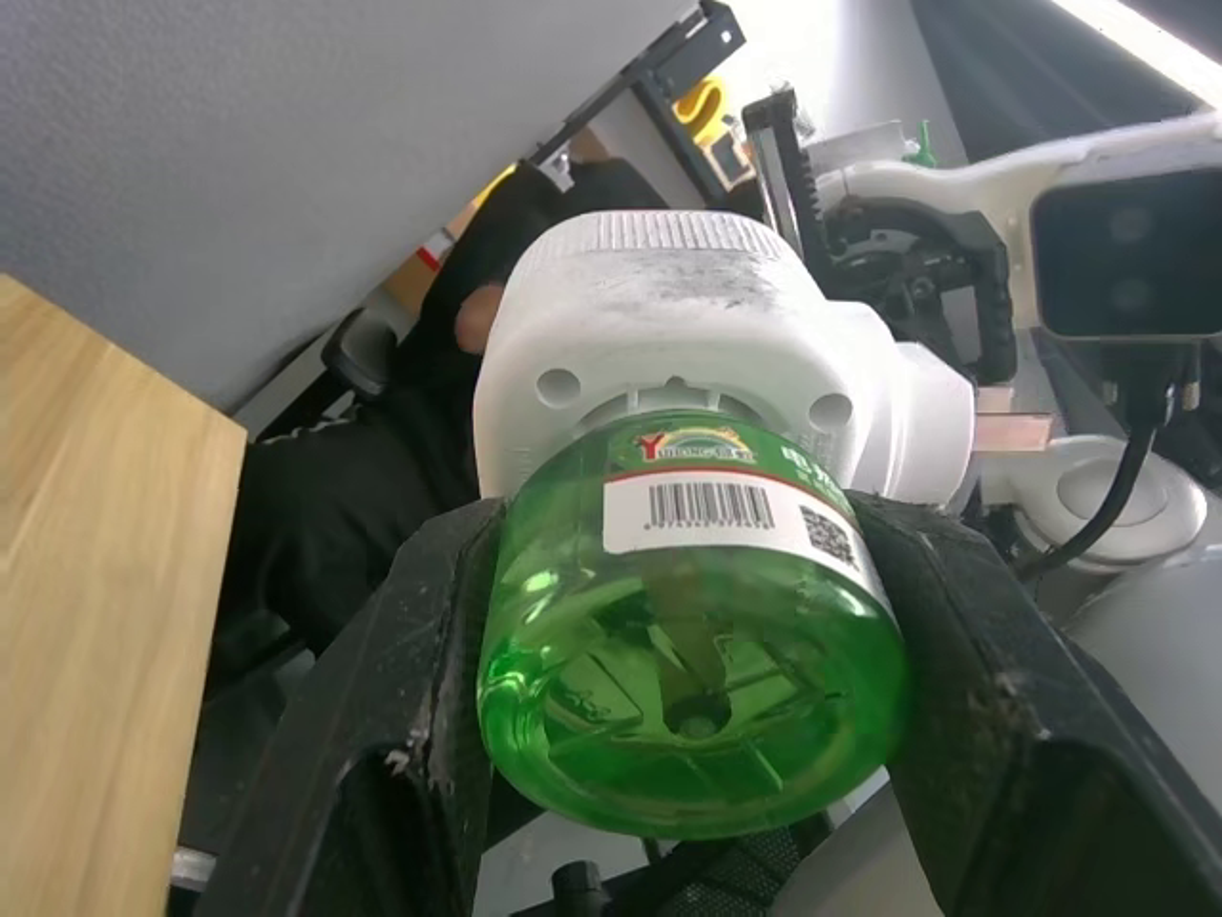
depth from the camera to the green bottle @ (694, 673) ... 7.1 cm
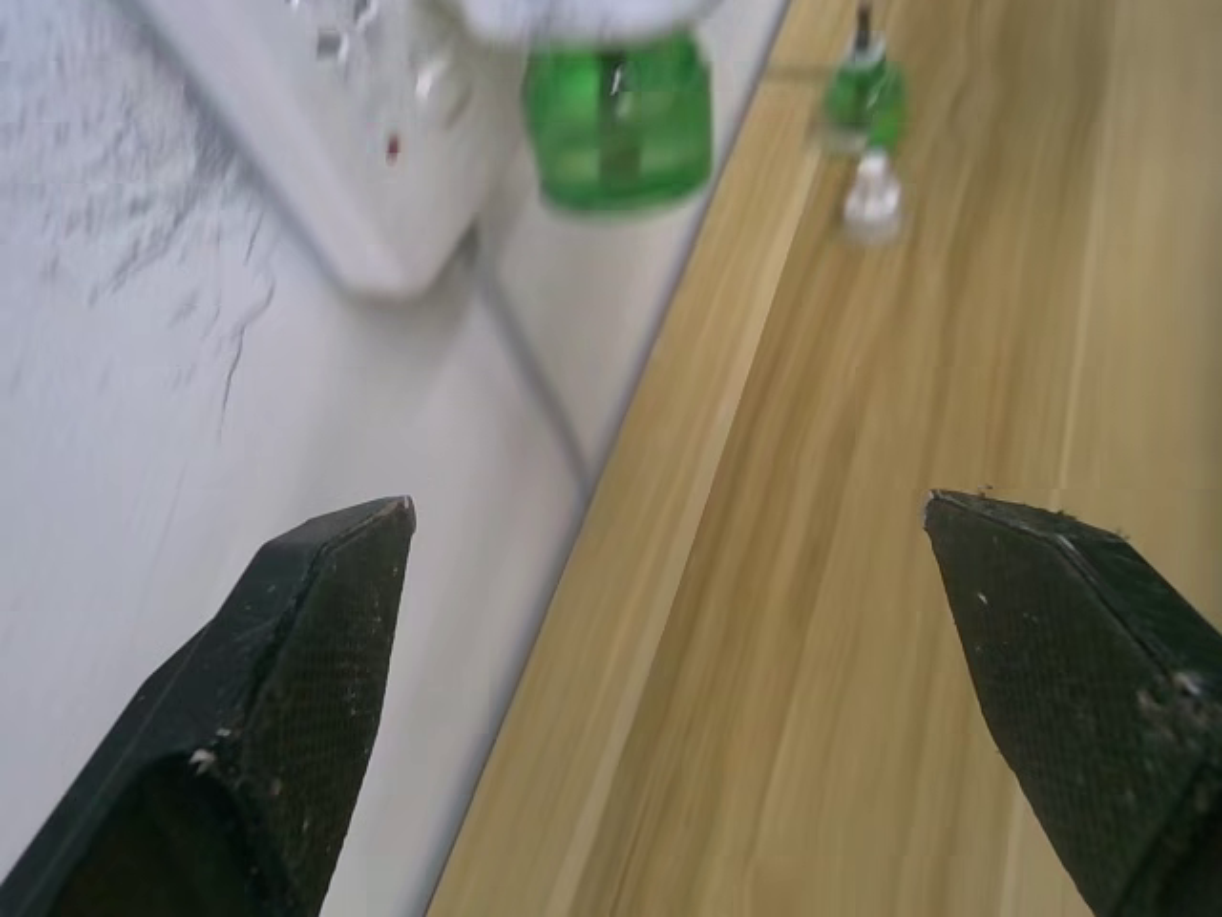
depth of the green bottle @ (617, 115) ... 15.7 cm
